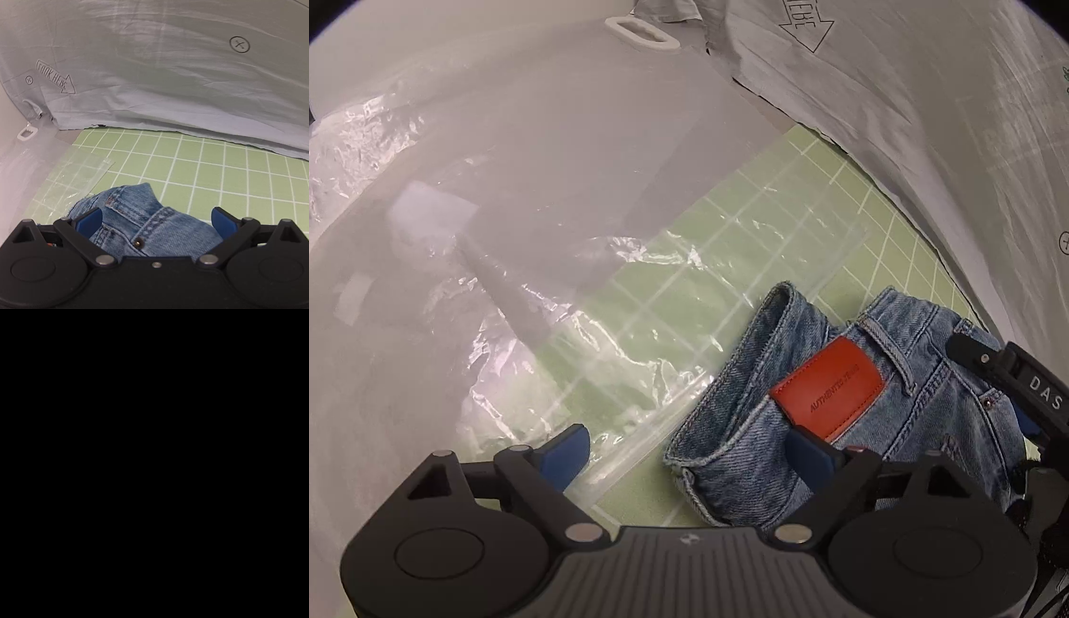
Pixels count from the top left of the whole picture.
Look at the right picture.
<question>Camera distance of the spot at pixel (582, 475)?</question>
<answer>5.9 inches</answer>
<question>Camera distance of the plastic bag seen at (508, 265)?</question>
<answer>6.6 inches</answer>
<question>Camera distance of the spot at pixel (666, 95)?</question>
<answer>10.0 inches</answer>
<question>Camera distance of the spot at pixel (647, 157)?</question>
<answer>8.8 inches</answer>
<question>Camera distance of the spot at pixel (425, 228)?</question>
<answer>6.0 inches</answer>
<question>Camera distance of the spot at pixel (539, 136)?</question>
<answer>7.8 inches</answer>
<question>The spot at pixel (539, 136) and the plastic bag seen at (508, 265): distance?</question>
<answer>4.1 inches</answer>
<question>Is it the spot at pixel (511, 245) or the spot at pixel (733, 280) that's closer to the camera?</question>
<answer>the spot at pixel (511, 245)</answer>
